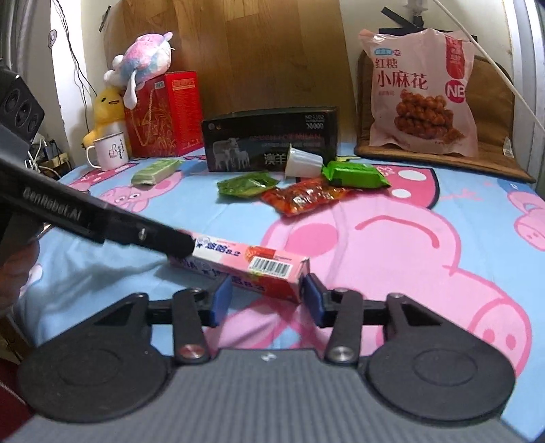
depth check: the spot at (429,270) vs the spot at (396,73), which is farther
Answer: spot at (396,73)
How far are the spot at (275,335) and the spot at (354,25) from each other (centimetres)? Number only.
Answer: 56.3
How far back is the spot at (354,25) relative to the spot at (80,222), as seen by the camera (centimetres)? Number only.
Answer: 29.5
